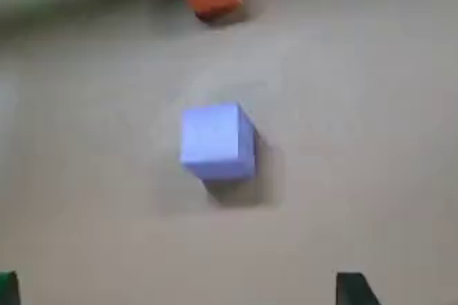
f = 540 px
Operator: For this frame, decide whether the end effector is aligned with the purple block near (217, 130) to within 0.018 metres. (yes/no)
Robot: no
Operator: Determine if the end effector, advanced 0.7 metres along its pointing direction, would still be short of the purple block near (217, 130). (yes/no)
Robot: no
